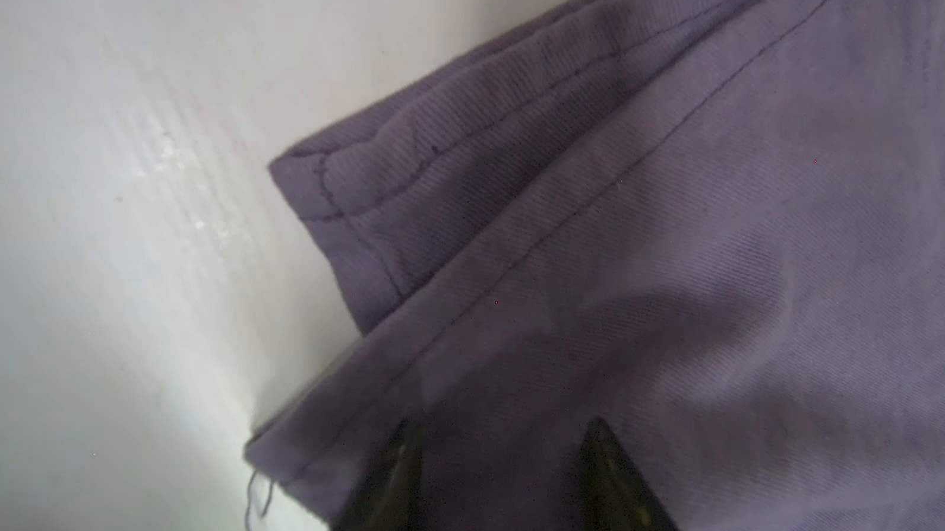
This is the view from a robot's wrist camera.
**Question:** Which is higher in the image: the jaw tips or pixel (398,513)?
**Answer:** The jaw tips

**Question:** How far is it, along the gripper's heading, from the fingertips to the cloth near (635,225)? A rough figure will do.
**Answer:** About 3 centimetres

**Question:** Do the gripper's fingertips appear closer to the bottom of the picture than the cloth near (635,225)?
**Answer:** Yes

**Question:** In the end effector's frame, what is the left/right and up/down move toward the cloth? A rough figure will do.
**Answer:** Right by 4 centimetres, then up by 4 centimetres

